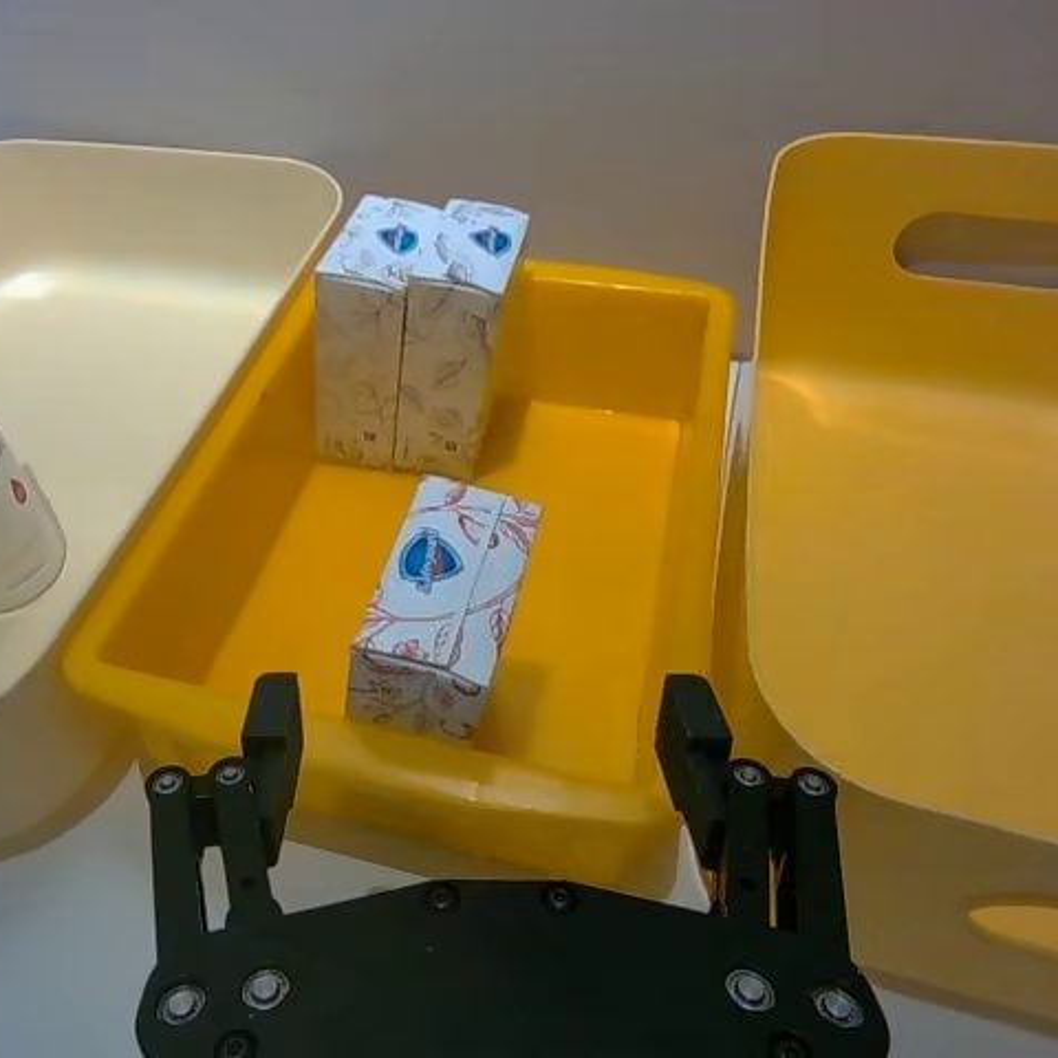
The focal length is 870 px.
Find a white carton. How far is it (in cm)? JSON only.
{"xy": [433, 633], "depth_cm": 20.9}
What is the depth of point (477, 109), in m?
0.392
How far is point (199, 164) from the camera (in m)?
0.452
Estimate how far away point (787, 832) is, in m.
0.142
